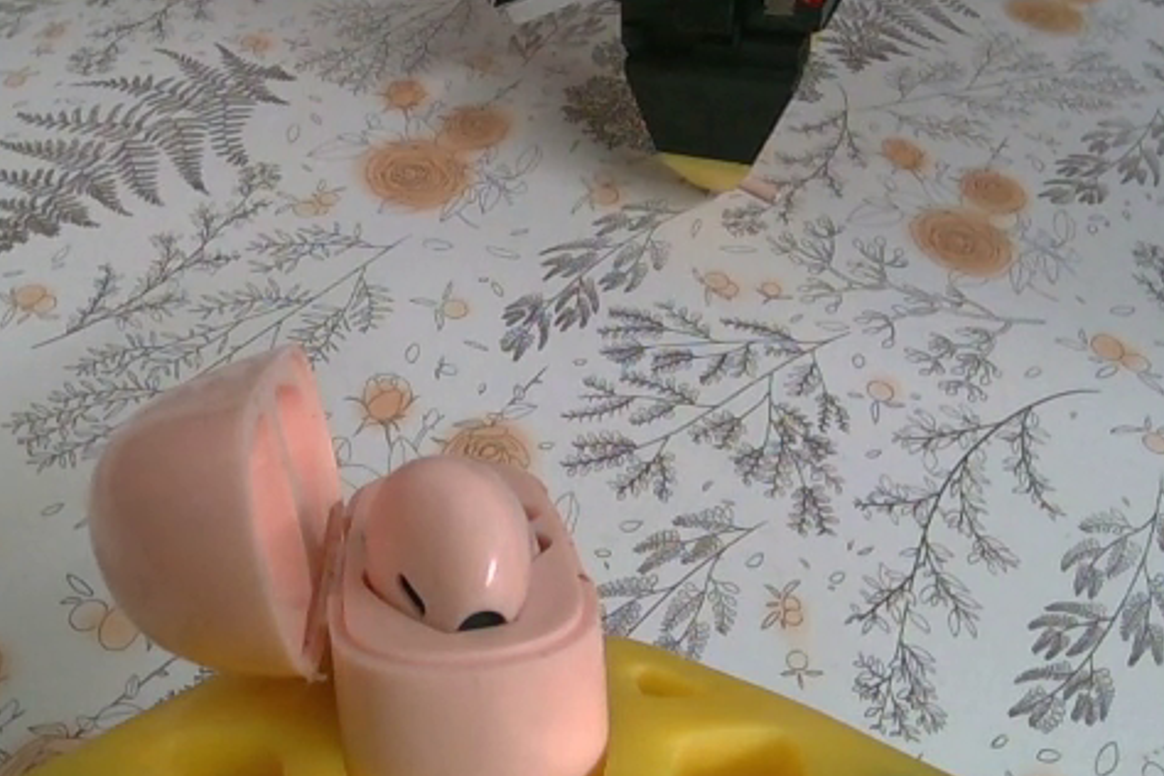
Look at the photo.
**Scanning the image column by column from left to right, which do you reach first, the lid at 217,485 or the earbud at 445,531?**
the lid

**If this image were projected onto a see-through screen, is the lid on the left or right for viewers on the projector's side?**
left

